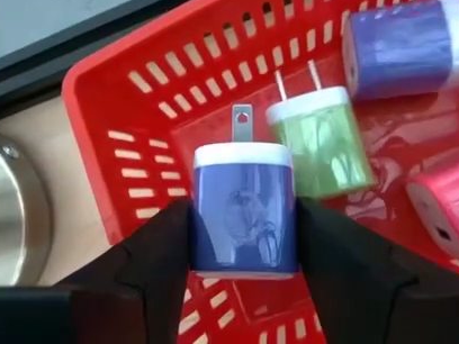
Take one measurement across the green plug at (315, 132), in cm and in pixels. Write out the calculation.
Physical span ≈ 3.3 cm
Edge pixels: (304, 93), (334, 196)
Span in the image = √((334 - 304)² + (196 - 93)²) = 107 px
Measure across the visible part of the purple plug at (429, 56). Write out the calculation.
Physical span ≈ 3.0 cm
Edge pixels: (418, 0), (437, 91)
Span in the image = √((437 - 418)² + (91 - 0)²) = 93 px
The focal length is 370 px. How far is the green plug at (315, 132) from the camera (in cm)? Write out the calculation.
Depth = focal length × physical span / span in the image = 370 × 3.3 / 107 = 11.4 cm
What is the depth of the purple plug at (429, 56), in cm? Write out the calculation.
Depth = focal length × physical span / span in the image = 370 × 3.0 / 93 = 11.9 cm
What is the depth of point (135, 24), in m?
0.148
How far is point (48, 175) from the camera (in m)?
0.168
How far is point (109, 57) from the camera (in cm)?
10.6
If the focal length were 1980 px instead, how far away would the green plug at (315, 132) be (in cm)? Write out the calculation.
Depth = focal length × physical span / span in the image = 1980 × 3.3 / 107 = 61.1 cm
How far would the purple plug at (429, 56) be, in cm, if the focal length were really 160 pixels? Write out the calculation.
Depth = focal length × physical span / span in the image = 160 × 3.0 / 93 = 5.2 cm
